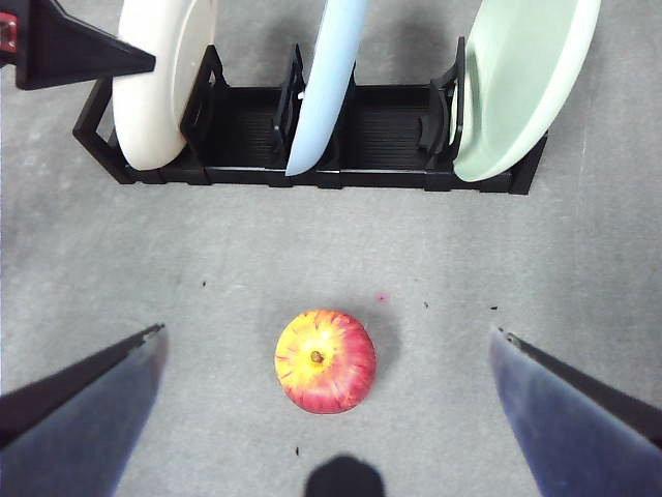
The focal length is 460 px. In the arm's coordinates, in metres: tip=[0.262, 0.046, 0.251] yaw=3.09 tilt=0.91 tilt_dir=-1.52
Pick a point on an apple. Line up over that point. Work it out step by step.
Apple: pixel (325, 360)
Spot straight below the gripper: (380, 450)
Error right in the picture ~ -0.031 m
Error up in the picture ~ 0.047 m
Picture right, in the arm's axes = (cos(yaw), sin(yaw)) = (cos(3.09), sin(3.09)) = (-0.999, 0.052)
Picture up, in the arm's axes = (-sin(yaw), cos(yaw)) = (-0.052, -0.999)
Move = error right * picture right + error up * picture up = -0.031 * (-0.999, 0.052) + 0.047 * (-0.052, -0.999) = (0.029, -0.049) m
Goal = tip + move = (0.262, 0.046) + (0.029, -0.049) = (0.291, -0.003) m
Distance to move = sqrt(0.029**2 + (-0.049)**2) = 0.057 m
Lined up before the move (within 0.02 m)? 0.057 >= 0.02, so no
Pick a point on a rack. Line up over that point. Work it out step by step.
Rack: pixel (383, 124)
Spot straight below the gripper: (380, 450)
Error right in the picture ~ 0.016 m
Error up in the picture ~ 0.295 m
Picture right, in the arm's axes = (cos(yaw), sin(yaw)) = (cos(3.09), sin(3.09)) = (-0.999, 0.052)
Picture up, in the arm's axes = (-sin(yaw), cos(yaw)) = (-0.052, -0.999)
Move = error right * picture right + error up * picture up = 0.016 * (-0.999, 0.052) + 0.295 * (-0.052, -0.999) = (-0.031, -0.294) m
Goal = tip + move = (0.262, 0.046) + (-0.031, -0.294) = (0.231, -0.248) m
Distance to move = sqrt((-0.031)**2 + (-0.294)**2) = 0.296 m
Lined up before the move (within 0.02 m)? 0.296 >= 0.02, so no
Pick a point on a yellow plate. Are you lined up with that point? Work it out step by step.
Yellow plate: pixel (159, 83)
Spot straight below the gripper: (380, 450)
Error right in the picture ~ -0.142 m
Error up in the picture ~ 0.227 m
Picture right, in the arm's axes = (cos(yaw), sin(yaw)) = (cos(3.09), sin(3.09)) = (-0.999, 0.052)
Picture up, in the arm's axes = (-sin(yaw), cos(yaw)) = (-0.052, -0.999)
Move = error right * picture right + error up * picture up = -0.142 * (-0.999, 0.052) + 0.227 * (-0.052, -0.999) = (0.130, -0.234) m
Goal = tip + move = (0.262, 0.046) + (0.130, -0.234) = (0.392, -0.188) m
Distance to move = sqrt(0.130**2 + (-0.234)**2) = 0.268 m
Lined up (within 0.02 m)? 0.268 >= 0.02, so no
